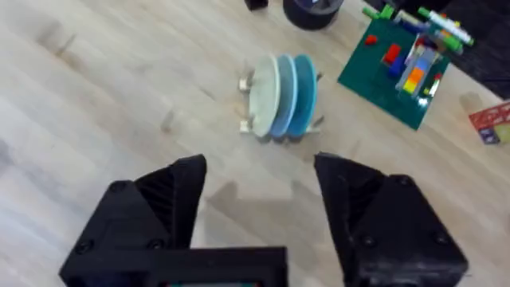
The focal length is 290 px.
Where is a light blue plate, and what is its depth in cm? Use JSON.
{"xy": [285, 62], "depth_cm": 37.8}
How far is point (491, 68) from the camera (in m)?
1.612
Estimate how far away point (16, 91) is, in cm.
41.7
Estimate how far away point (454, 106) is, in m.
0.515
